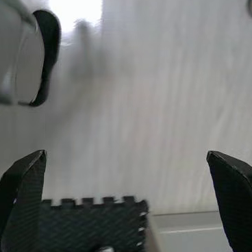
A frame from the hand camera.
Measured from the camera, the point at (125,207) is 72.3 centimetres away.
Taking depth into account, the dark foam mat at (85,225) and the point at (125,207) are 11.3 centimetres apart.
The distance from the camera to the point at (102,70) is 59.7 centimetres.
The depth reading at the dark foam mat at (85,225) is 71.3 centimetres.
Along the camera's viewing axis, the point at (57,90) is 59.1 centimetres out.
